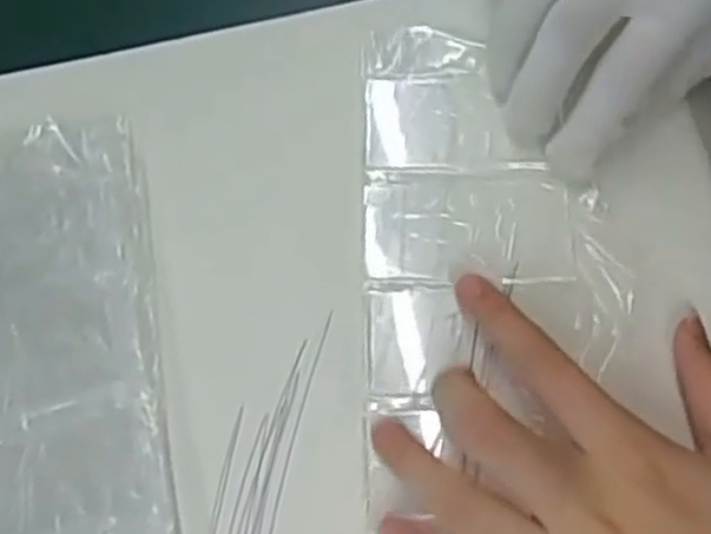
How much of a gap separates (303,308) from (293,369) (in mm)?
24

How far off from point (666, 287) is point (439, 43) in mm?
135

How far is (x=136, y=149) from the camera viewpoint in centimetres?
37.4

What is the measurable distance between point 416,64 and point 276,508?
0.599ft

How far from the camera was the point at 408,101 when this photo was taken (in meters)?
0.370

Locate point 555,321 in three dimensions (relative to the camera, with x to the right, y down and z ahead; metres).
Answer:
(0.075, 0.020, 0.338)

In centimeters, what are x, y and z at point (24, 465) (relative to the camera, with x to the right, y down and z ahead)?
(-11.8, 7.1, 33.7)

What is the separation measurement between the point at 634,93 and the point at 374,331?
13.1 centimetres

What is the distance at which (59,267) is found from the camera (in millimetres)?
356

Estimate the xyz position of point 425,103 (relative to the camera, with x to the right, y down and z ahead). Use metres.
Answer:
(0.029, -0.068, 0.369)

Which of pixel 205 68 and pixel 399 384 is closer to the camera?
pixel 399 384

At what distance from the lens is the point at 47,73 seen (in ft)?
1.308

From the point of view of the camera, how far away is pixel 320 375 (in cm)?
34.7

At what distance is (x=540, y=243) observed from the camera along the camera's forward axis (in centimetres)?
34.9

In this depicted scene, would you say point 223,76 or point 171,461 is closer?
point 171,461

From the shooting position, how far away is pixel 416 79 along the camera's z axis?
0.370m

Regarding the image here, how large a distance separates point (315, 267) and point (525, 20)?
0.123 meters

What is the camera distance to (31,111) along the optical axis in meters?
0.391

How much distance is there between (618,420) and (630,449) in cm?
1.0

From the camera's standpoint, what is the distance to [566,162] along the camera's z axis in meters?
0.342

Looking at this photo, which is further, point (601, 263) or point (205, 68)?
point (205, 68)
